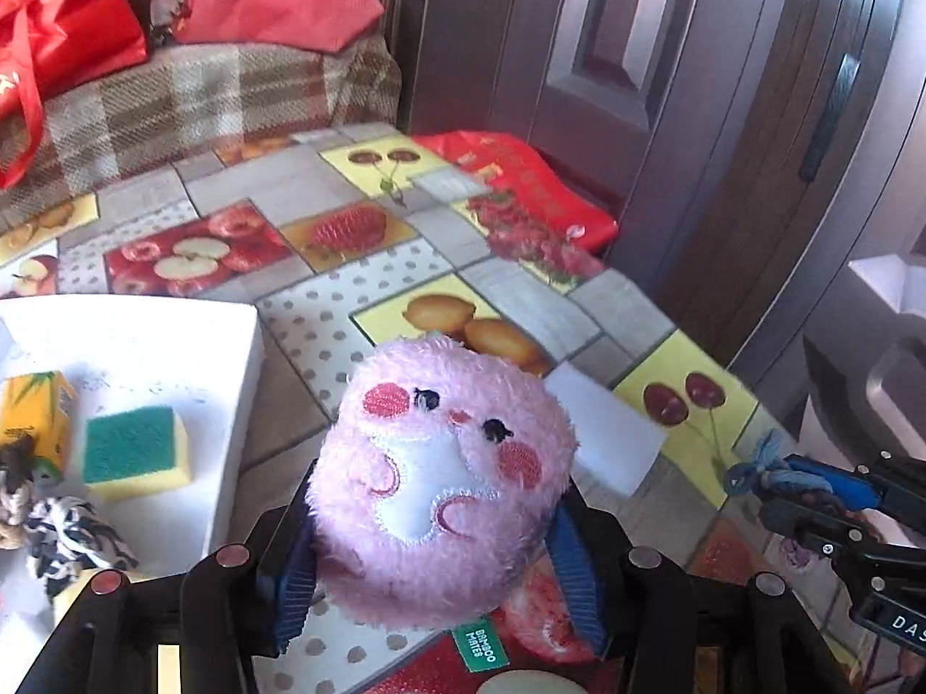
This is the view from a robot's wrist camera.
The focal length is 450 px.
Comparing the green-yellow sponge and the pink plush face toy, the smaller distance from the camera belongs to the pink plush face toy.
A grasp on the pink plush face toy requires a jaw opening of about 5.3 centimetres.
